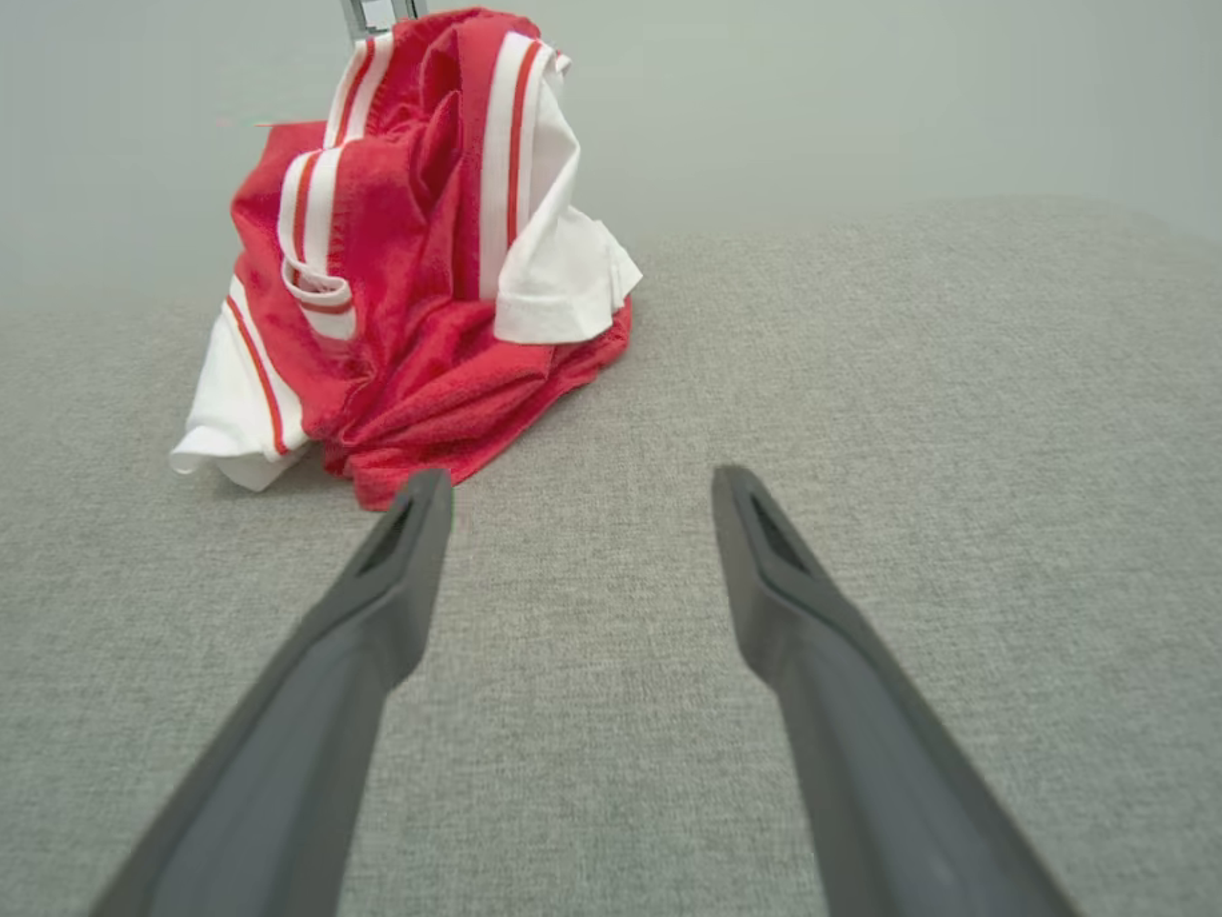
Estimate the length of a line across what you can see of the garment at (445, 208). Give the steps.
True span: about 18.6 cm
Edge pixels: (371, 509), (494, 11)
Apparent span = sqrt((494 - 371)^2 + (509 - 11)^2) = 513 px
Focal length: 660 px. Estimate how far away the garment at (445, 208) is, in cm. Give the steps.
Distance from the camera = focal length * true span / apparent span = 660 * 18.6 / 513 = 23.9 cm
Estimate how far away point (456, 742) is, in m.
0.17
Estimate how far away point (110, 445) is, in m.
0.28
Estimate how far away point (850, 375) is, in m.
0.27
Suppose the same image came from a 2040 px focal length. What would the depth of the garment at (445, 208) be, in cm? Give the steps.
Distance from the camera = focal length * true span / apparent span = 2040 * 18.6 / 513 = 74.0 cm
